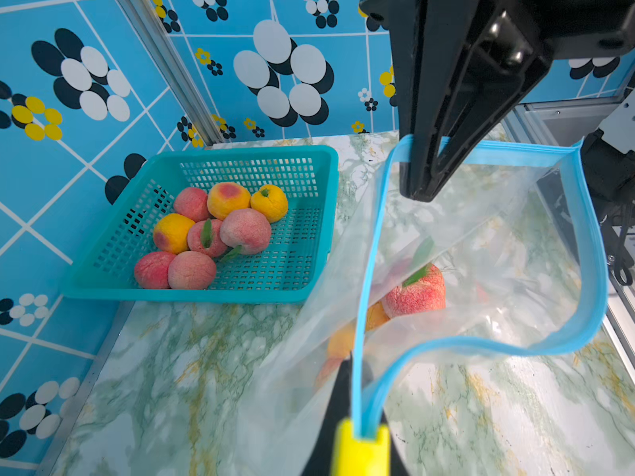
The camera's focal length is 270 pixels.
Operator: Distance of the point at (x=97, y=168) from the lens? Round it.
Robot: 47 cm
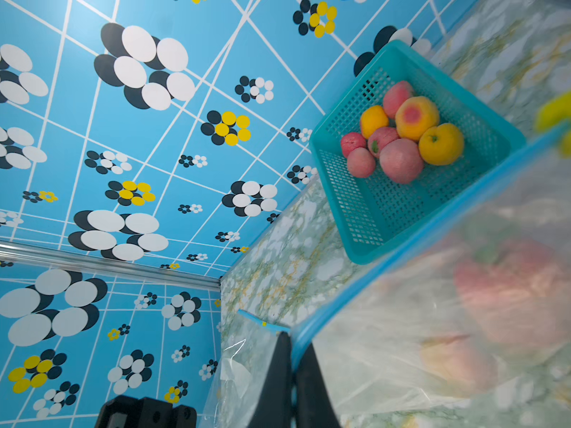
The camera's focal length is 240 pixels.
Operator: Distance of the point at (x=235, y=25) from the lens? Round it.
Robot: 44 cm
